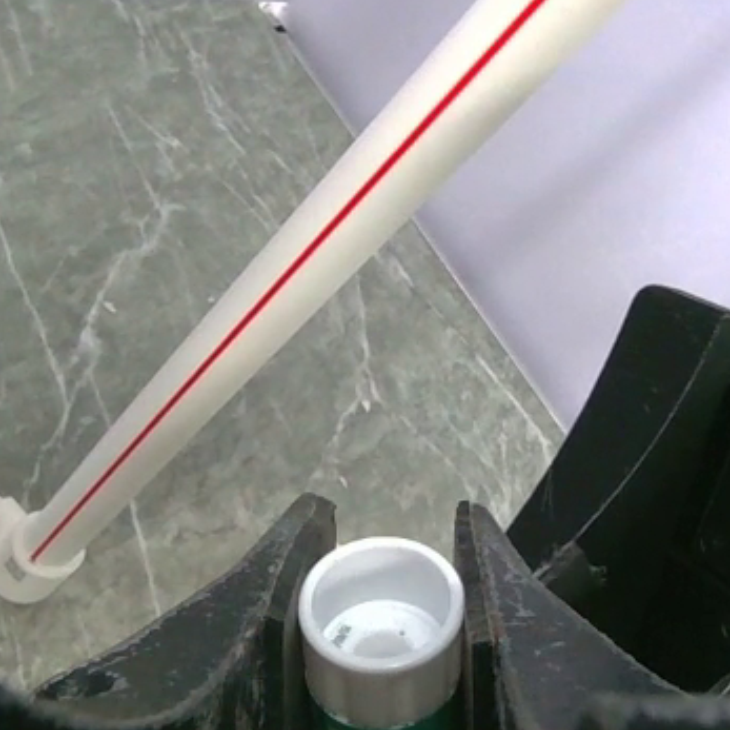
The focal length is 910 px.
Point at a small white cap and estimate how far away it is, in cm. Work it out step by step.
Position in the image: (381, 602)
Edge pixels: (380, 539), (380, 726)
Size in the image = 726 - 539 = 187 px
Physical size ≈ 2.1 cm
Distance = focal length * physical size / size in the image = 910 * 2.1 / 187 = 10.2 cm
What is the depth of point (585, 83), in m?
0.767
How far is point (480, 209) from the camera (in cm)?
86.0
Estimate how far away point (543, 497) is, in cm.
17.1
